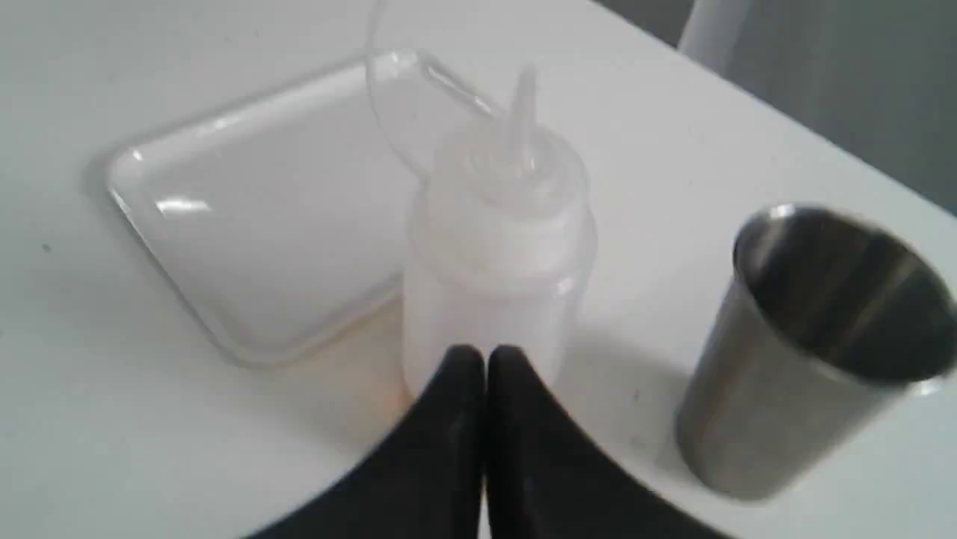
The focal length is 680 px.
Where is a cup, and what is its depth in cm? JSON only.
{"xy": [832, 341], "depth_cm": 31.5}
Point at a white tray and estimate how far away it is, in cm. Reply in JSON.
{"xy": [264, 193], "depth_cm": 44.3}
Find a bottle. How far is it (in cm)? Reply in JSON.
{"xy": [503, 240], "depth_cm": 21.7}
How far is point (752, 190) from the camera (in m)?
0.51
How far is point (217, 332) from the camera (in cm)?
36.7
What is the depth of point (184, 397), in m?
0.34
